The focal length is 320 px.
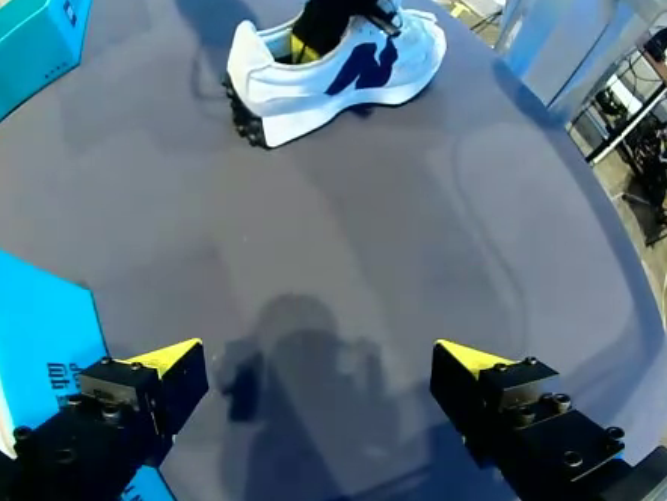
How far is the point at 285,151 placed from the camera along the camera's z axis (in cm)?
30.9

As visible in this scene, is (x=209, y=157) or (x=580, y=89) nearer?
(x=209, y=157)

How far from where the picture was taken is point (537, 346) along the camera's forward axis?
10.58 inches

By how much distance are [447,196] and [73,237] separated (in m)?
0.402

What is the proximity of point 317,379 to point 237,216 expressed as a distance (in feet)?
0.529

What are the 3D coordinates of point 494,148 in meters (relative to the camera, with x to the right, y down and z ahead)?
(0.196, -0.119, 0.337)

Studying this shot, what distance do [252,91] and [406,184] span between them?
0.567 feet

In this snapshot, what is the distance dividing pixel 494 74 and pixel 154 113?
0.478 metres

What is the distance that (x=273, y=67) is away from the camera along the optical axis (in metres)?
0.229

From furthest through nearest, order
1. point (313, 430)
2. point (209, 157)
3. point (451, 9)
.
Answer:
point (451, 9) > point (209, 157) > point (313, 430)

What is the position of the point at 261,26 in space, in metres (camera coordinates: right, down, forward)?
(-0.104, -0.329, 0.377)

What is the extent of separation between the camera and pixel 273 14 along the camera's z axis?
15.36 inches

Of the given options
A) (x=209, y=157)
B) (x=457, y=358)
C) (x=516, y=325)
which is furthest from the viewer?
(x=209, y=157)

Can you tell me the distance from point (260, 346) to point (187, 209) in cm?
14.6

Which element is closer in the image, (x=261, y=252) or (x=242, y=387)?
(x=242, y=387)

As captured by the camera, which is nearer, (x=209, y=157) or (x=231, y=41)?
(x=209, y=157)

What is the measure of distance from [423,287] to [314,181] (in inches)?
5.60

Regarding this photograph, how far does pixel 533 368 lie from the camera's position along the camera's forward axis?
7.3 cm

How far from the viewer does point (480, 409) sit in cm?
7.5

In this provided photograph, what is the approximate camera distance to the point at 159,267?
0.262m

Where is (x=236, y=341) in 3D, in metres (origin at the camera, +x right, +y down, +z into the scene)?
(-0.080, 0.077, 0.251)

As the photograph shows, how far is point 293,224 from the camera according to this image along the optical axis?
0.287 meters

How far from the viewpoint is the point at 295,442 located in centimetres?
22.9
